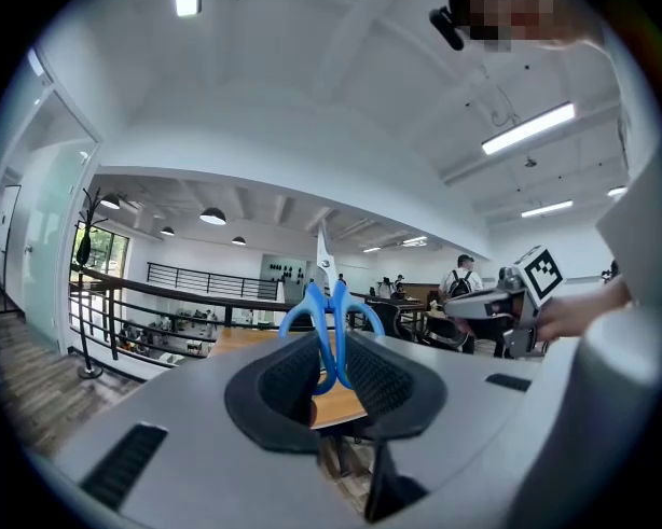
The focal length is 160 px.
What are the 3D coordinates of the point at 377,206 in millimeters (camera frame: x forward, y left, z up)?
(2019, -620, 769)

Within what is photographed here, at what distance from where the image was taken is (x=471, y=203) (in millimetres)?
3474

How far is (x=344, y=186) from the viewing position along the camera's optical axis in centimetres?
182.9

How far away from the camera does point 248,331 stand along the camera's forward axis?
4.152 ft

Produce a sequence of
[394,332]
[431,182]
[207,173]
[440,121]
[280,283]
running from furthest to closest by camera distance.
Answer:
[280,283] > [431,182] > [440,121] > [207,173] > [394,332]

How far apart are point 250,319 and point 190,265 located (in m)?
3.397

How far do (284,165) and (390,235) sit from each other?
556.6cm

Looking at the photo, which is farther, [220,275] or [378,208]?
[220,275]

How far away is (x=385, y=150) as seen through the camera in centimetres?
219.3

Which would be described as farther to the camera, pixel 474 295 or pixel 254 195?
pixel 254 195

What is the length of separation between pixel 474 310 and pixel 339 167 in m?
2.072

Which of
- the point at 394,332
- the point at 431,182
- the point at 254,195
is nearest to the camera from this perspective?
the point at 394,332

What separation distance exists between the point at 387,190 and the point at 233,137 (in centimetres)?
208.4

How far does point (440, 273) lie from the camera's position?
18.186 feet

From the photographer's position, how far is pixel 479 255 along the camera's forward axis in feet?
11.503

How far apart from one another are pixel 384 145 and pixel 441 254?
16.735 feet

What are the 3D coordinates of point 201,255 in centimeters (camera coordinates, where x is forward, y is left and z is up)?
(564.0, 531.9, 29.6)

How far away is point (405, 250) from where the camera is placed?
6868mm

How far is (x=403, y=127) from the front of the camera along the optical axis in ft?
6.564

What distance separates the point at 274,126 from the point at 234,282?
6.368 meters

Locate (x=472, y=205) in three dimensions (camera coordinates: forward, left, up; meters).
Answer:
(3.555, -4.034, 1.642)

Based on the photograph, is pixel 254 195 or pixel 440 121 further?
pixel 254 195

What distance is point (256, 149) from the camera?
142.7cm
